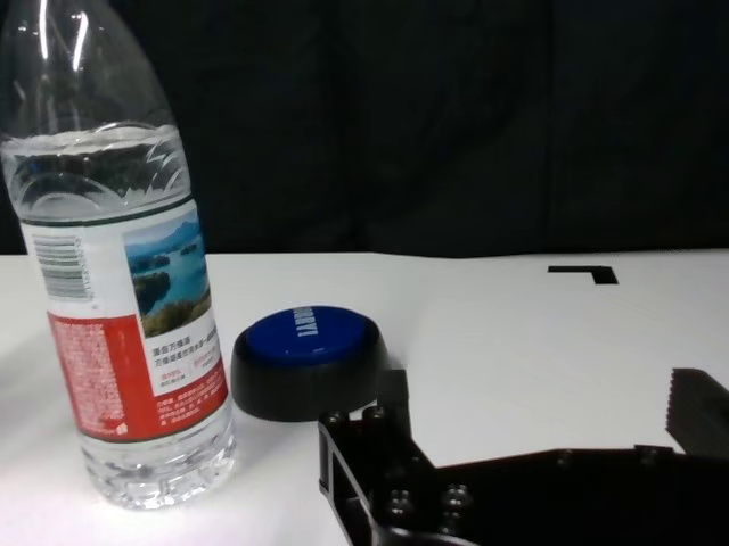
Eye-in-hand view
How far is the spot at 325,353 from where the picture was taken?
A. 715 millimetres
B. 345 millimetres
B
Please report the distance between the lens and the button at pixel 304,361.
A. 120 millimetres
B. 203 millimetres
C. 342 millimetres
C
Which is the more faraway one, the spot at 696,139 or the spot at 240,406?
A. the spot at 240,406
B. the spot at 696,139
B
